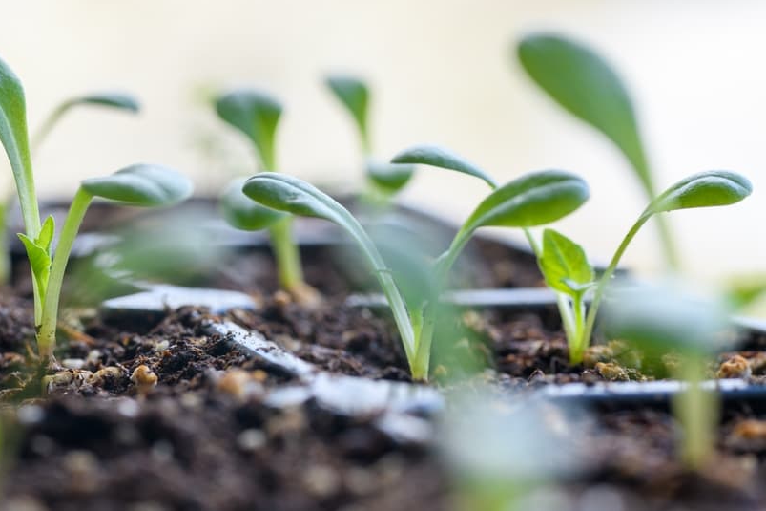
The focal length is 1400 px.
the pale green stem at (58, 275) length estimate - 2 centimetres
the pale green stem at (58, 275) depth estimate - 17 centimetres
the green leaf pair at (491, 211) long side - 4 centimetres
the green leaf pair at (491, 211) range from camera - 16 centimetres
